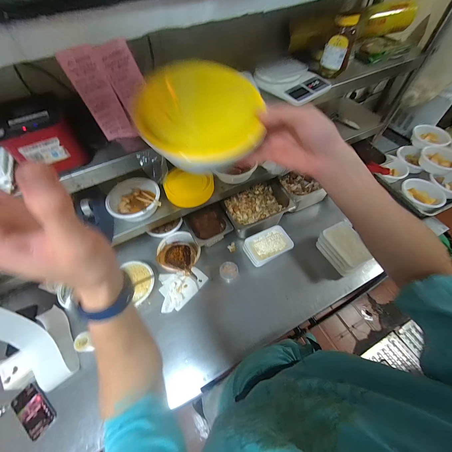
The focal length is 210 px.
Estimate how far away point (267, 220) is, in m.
0.833
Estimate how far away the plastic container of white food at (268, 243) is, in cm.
82.9
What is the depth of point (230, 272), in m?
0.795
